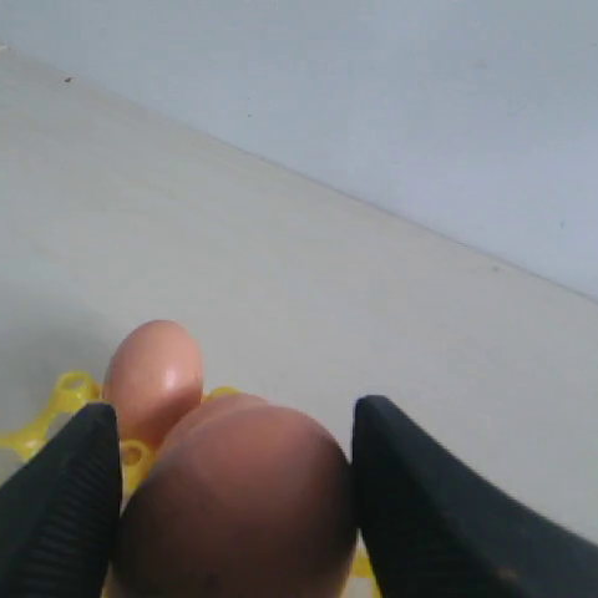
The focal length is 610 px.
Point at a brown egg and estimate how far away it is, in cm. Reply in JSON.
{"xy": [243, 513], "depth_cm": 9.5}
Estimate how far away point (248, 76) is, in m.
0.502
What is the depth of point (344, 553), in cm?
10.3
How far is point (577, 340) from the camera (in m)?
0.377
